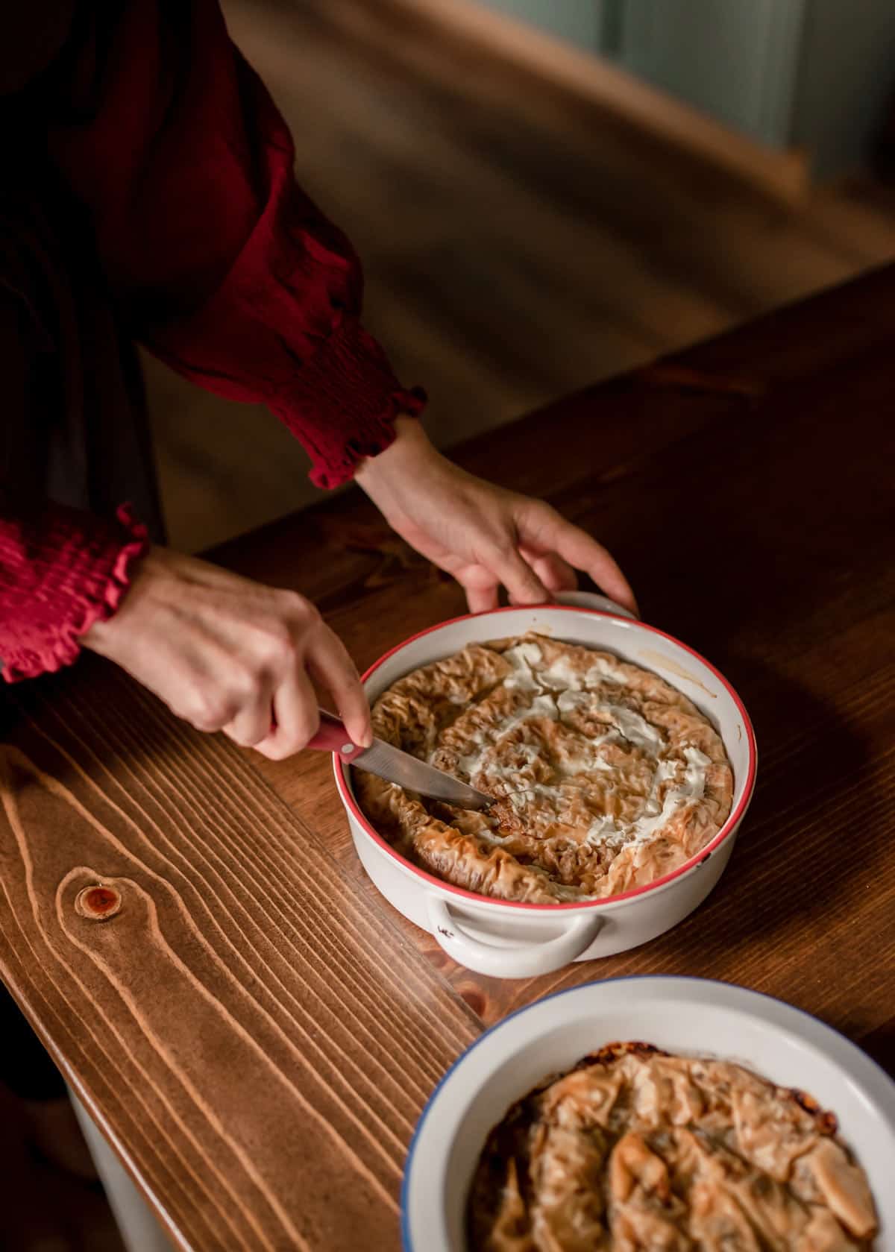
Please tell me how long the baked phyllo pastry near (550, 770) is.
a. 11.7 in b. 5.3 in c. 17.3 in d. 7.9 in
d. 7.9 in
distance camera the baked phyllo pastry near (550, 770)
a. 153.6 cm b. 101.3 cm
b. 101.3 cm
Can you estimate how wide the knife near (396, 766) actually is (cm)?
1.7 cm
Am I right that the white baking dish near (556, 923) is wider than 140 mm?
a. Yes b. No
a. Yes
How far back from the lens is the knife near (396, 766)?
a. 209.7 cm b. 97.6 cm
b. 97.6 cm
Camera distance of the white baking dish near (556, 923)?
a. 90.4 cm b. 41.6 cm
a. 90.4 cm
